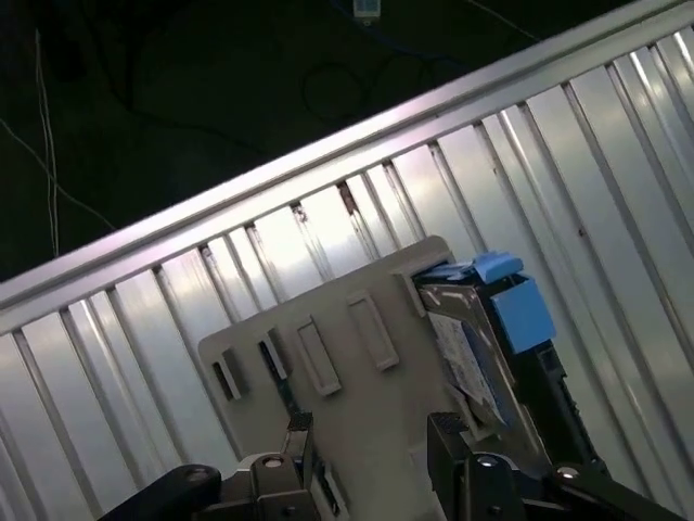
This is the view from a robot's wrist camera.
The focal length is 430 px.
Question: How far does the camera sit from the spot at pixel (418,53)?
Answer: 119.7 centimetres

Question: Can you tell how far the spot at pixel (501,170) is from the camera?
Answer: 34.8 centimetres

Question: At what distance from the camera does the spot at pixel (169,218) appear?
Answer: 33.7 centimetres

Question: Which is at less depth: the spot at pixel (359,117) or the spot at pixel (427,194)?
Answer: the spot at pixel (427,194)

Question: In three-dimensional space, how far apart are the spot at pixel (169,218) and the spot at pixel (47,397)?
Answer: 16.9 centimetres

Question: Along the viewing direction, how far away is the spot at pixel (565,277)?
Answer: 34.4 centimetres

